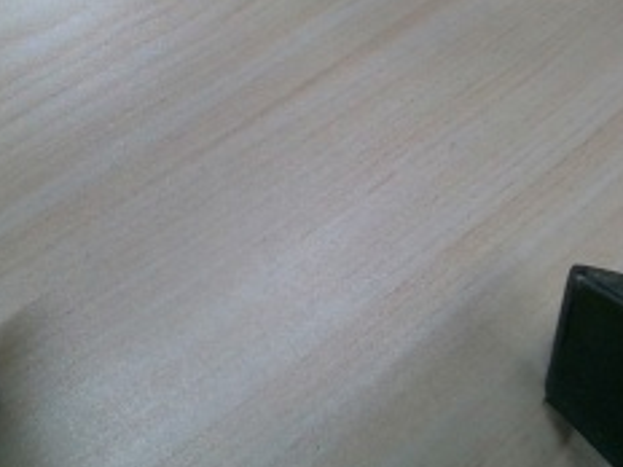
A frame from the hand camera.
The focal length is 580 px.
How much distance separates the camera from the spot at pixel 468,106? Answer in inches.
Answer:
6.3 inches
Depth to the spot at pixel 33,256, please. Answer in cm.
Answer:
12.2 centimeters
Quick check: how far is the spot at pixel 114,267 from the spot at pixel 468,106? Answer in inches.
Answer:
3.9 inches
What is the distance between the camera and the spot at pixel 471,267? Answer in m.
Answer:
0.139 meters
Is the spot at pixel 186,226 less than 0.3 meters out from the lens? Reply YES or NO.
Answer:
YES
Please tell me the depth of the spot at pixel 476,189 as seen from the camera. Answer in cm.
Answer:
14.9 centimeters
